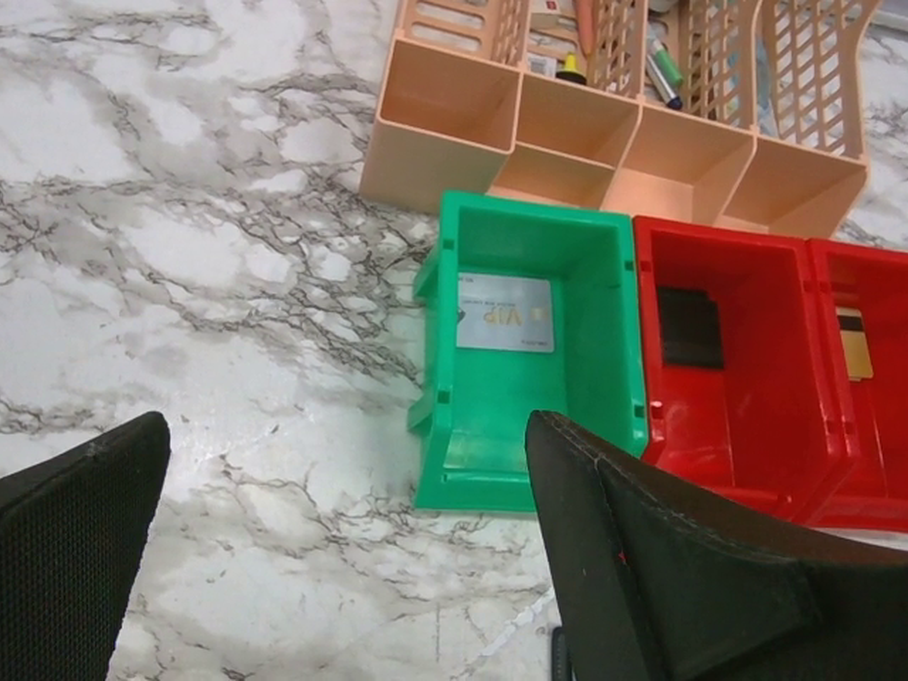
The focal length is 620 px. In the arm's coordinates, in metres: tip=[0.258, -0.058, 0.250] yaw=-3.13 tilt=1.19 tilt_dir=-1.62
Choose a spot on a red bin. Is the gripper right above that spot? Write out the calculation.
Red bin: at (741, 400)
Where the gripper would land: (305, 497)
Error right in the image ≈ 0.296 m
Error up in the image ≈ 0.065 m
Image right, in the arm's axes = (cos(yaw), sin(yaw)) = (cos(-3.13), sin(-3.13)) = (-1.000, -0.012)
Image up, in the arm's axes = (-sin(yaw), cos(yaw)) = (0.012, -1.000)
Move = error right × image right + error up × image up = 0.296 × (-1.000, -0.012) + 0.065 × (0.012, -1.000) = (-0.295, -0.069) m
New position = tip + move = (0.258, -0.058) + (-0.295, -0.069) = (-0.037, -0.127) m
Distance to move = √((-0.295)² + (-0.069)²) = 0.303 m
Lined up (within 0.02 m)? 0.303 ≥ 0.02, so no
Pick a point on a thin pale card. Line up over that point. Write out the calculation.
Thin pale card: at (502, 312)
Where the gripper would land: (305, 497)
Error right in the image ≈ 0.130 m
Error up in the image ≈ 0.123 m
Image right, in the arm's axes = (cos(yaw), sin(yaw)) = (cos(-3.13), sin(-3.13)) = (-1.000, -0.012)
Image up, in the arm's axes = (-sin(yaw), cos(yaw)) = (0.012, -1.000)
Move = error right × image right + error up × image up = 0.130 × (-1.000, -0.012) + 0.123 × (0.012, -1.000) = (-0.129, -0.125) m
New position = tip + move = (0.258, -0.058) + (-0.129, -0.125) = (0.129, -0.183) m
Distance to move = √((-0.129)² + (-0.125)²) = 0.180 m
Lined up to begin with (within 0.02 m)? 0.180 ≥ 0.02, so no
